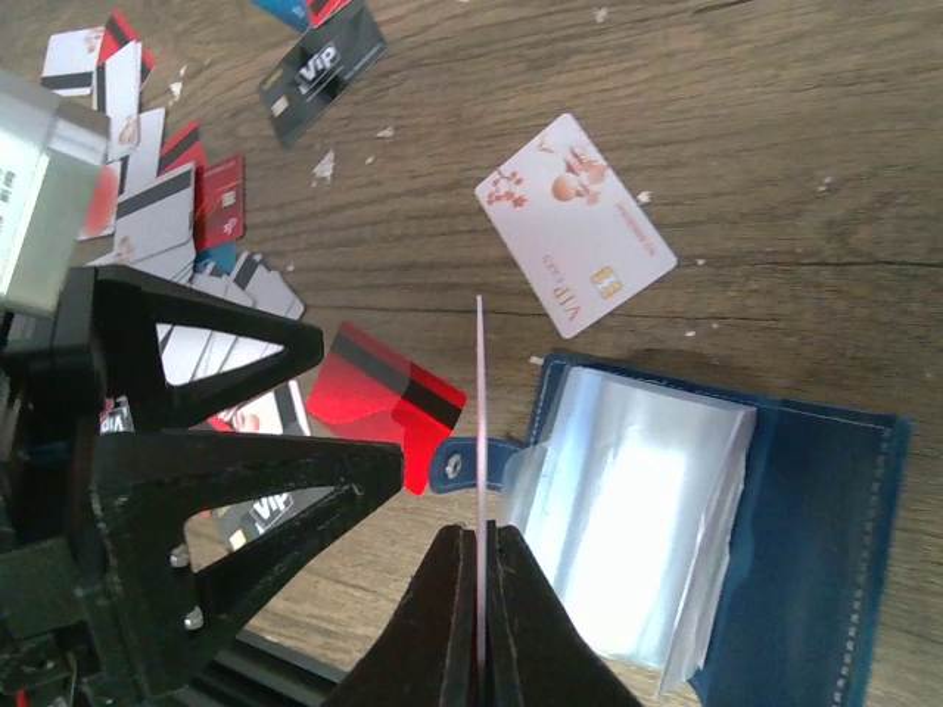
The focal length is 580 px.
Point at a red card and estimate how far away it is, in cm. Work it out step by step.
Location: (221, 214)
Endpoints: (219, 162), (219, 243)
Size in the image = 243 - 162 = 81 px
Actual size ≈ 5.3 cm
Depth = focal length × actual size / size in the image = 580 × 5.3 / 81 = 38.0 cm
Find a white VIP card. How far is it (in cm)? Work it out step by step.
Location: (587, 249)
Endpoints: (516, 261), (624, 187)
Size in the image = √((624 - 516)² + (261 - 187)²) = 131 px
Actual size ≈ 5.4 cm
Depth = focal length × actual size / size in the image = 580 × 5.4 / 131 = 23.9 cm
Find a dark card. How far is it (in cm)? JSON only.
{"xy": [339, 50], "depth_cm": 31.9}
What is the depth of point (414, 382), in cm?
27.3
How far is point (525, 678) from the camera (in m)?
0.054
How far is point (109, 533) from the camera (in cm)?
11.1
